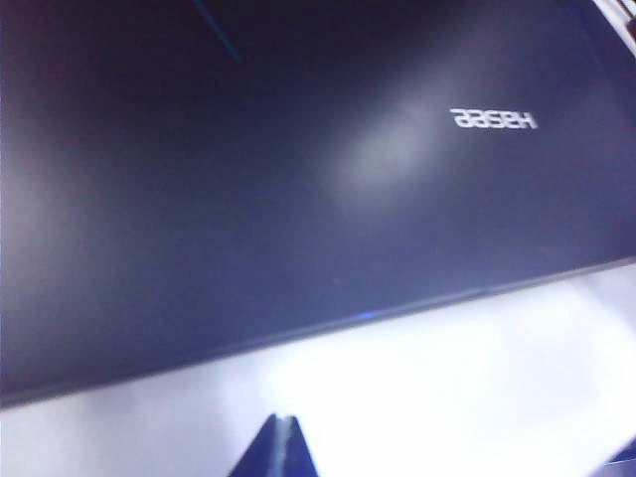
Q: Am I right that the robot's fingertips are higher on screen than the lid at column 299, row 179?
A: nope
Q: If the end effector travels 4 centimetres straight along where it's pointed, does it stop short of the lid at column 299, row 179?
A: yep
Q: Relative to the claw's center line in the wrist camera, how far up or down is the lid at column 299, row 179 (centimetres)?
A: 2.4 centimetres up
